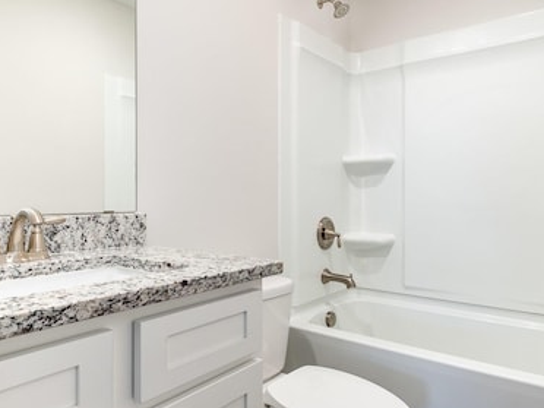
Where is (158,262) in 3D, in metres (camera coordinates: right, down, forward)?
(-0.28, 0.15, 1.03)

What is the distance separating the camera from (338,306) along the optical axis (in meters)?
2.28

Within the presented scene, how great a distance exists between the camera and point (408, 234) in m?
2.37

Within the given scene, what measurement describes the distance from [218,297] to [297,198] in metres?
1.20

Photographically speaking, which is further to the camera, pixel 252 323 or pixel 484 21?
pixel 484 21

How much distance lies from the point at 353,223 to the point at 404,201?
1.07 ft

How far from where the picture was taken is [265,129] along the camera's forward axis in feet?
6.24

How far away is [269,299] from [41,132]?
96 cm

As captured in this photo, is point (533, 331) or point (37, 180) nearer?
point (37, 180)

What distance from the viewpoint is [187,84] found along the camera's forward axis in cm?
152

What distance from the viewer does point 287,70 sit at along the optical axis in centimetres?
201

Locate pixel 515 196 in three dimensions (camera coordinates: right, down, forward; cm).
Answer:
(117, -4, 207)

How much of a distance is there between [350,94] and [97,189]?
1.75 meters

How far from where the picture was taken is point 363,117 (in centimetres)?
252

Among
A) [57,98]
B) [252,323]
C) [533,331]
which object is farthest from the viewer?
[533,331]

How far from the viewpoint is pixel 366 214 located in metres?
2.51

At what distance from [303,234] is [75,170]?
1.20m

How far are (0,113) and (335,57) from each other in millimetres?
1797

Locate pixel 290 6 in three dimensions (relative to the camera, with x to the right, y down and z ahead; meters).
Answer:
(0.09, -0.99, 2.05)

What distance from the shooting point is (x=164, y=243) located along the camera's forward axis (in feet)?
4.71

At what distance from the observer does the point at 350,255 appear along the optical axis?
250cm

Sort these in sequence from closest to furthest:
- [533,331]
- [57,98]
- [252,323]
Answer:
[252,323]
[57,98]
[533,331]

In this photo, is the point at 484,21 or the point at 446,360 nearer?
the point at 446,360
